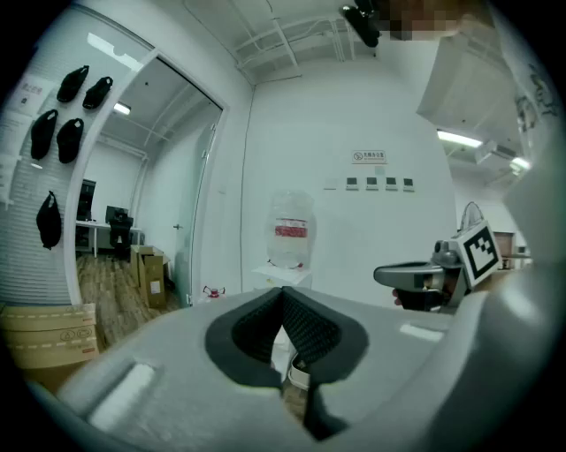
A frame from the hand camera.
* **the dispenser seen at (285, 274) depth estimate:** 711 mm
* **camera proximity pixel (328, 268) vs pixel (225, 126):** pixel (328, 268)
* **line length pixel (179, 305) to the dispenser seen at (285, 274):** 1651 mm
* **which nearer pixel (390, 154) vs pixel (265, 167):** pixel (390, 154)
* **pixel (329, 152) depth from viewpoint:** 929 mm
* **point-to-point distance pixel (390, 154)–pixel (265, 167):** 1007 mm
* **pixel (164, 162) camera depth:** 2258 mm
